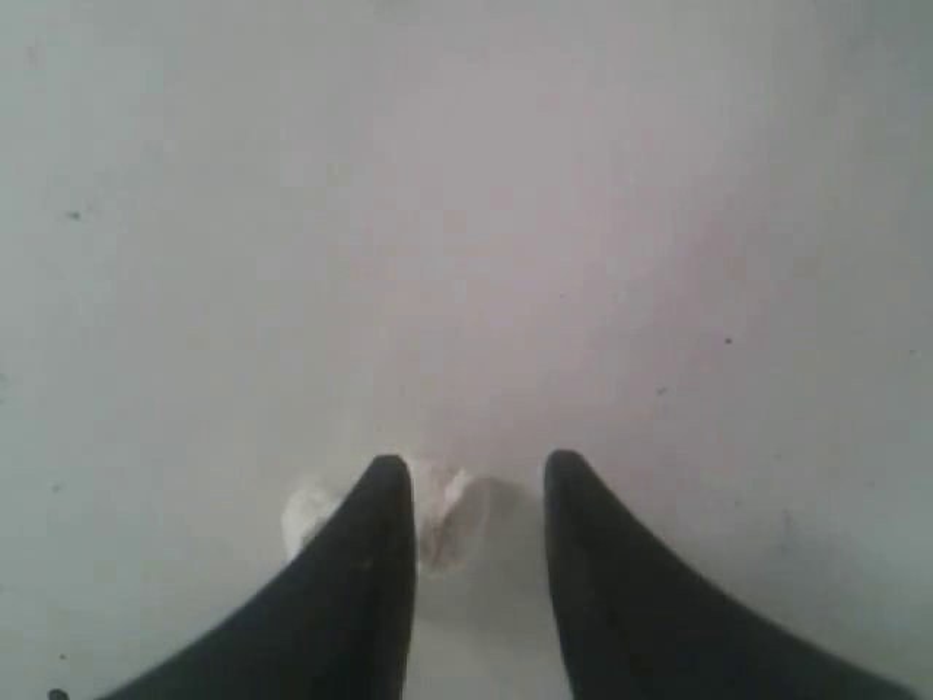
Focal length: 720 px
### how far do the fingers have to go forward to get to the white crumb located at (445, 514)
About 18 millimeters.

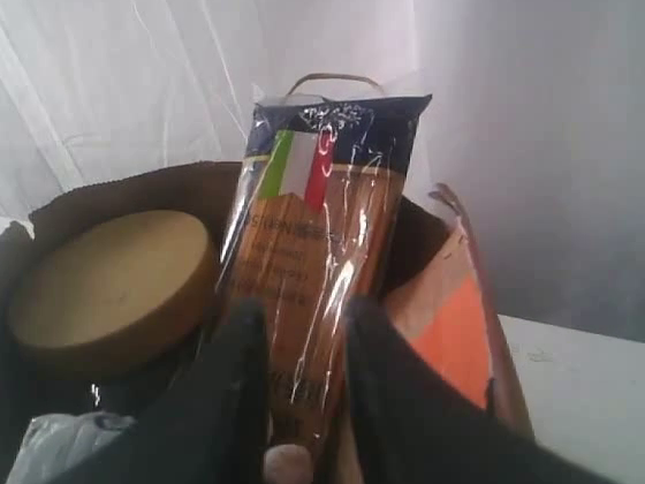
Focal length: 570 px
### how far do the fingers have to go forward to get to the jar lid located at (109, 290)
About 116 millimeters.

